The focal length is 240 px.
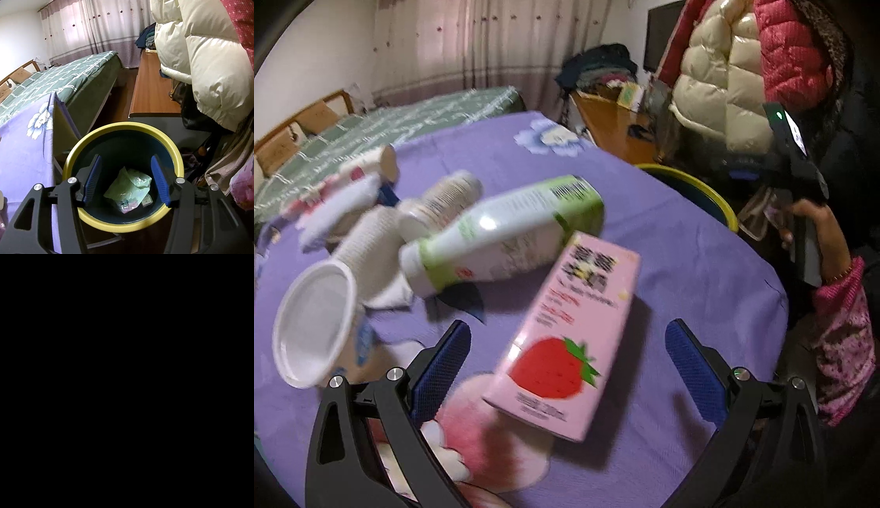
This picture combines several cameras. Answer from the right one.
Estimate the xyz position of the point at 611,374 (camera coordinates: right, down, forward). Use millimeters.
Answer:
(30, 74, 138)

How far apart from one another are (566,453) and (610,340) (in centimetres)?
7.3

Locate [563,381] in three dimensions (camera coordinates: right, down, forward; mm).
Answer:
(0, 56, 99)

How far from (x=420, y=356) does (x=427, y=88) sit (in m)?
3.339

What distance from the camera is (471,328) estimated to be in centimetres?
15.1

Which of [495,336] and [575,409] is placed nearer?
[575,409]

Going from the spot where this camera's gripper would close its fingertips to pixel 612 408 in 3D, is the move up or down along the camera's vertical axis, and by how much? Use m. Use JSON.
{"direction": "down", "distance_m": 0.056}

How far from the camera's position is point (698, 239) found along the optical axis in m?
0.229

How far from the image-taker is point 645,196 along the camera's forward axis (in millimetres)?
274

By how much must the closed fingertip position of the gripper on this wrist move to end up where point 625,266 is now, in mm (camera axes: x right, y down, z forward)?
(39, -29, 18)

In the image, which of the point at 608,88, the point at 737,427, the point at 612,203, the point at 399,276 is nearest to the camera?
the point at 737,427

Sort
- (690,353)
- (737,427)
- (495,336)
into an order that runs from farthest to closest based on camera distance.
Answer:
(495,336)
(690,353)
(737,427)

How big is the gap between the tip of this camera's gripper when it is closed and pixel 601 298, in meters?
0.024

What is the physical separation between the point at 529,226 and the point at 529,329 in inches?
2.77

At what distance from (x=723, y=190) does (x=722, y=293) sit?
486 mm

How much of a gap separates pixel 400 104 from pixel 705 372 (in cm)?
357.2

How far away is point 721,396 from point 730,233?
241 mm

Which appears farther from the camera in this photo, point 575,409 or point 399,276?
point 399,276

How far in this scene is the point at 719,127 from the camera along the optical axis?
39.6 cm

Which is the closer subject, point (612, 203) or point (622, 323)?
point (622, 323)

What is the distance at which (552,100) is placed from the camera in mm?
2407

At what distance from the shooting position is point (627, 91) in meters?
1.372

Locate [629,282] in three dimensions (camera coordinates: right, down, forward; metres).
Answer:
(0.039, 0.015, 0.141)

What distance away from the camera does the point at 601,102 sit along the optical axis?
147.0cm

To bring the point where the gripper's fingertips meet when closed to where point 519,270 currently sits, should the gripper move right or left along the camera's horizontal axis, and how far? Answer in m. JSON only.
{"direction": "left", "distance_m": 0.033}

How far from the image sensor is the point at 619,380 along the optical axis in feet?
0.445

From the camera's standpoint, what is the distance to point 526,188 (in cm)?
17.3
